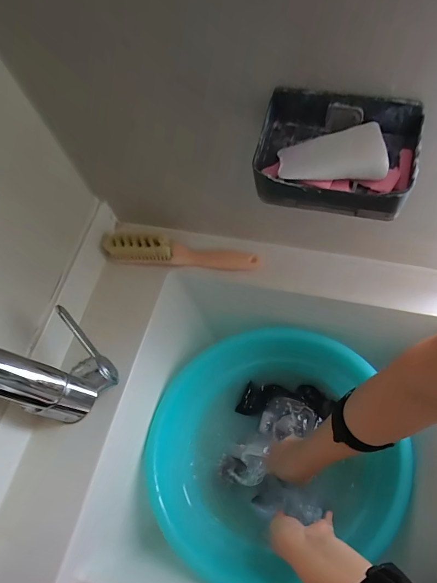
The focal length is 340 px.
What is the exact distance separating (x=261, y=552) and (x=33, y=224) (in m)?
0.561

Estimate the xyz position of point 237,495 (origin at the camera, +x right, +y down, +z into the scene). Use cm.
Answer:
(3.0, 34.6, 50.9)

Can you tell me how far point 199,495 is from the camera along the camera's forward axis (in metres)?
0.490

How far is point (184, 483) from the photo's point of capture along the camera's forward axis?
0.494 m

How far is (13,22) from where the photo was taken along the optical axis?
468 mm

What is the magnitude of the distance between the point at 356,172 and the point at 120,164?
0.351 meters

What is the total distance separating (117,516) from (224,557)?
0.545ft

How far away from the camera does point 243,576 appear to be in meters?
0.367

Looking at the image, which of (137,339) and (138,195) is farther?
(137,339)

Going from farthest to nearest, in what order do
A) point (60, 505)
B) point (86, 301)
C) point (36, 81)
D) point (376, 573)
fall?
point (86, 301) > point (36, 81) > point (60, 505) > point (376, 573)

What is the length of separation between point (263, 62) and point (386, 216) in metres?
0.155

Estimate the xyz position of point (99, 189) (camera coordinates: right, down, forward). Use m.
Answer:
(-0.164, -0.135, 0.578)

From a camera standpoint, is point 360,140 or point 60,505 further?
point 60,505

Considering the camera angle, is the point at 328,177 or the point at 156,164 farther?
the point at 156,164

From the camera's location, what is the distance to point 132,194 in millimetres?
566

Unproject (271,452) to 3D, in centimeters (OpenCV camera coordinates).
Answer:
(8.4, 25.6, 48.5)

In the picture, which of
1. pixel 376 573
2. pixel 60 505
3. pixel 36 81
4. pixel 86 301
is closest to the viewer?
pixel 376 573

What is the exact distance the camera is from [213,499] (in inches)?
19.39

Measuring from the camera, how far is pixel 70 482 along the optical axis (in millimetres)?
444

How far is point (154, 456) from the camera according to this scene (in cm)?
48.1

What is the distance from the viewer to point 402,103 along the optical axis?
294mm

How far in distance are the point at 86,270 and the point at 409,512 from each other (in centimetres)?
61.1

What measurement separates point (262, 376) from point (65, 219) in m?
0.368
